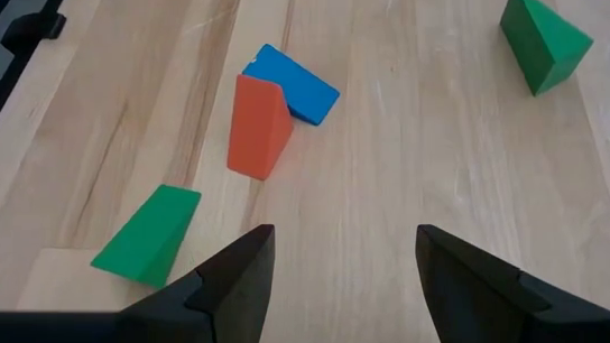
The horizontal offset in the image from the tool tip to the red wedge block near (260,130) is 4.0 cm left.
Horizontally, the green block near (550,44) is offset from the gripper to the right.
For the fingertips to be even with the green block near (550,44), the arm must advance 11.5 cm.
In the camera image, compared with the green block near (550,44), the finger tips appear lower.
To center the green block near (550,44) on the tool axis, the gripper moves 12.0 cm right and 5.3 cm up.
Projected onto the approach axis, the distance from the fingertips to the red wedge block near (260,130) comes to 11.2 cm.
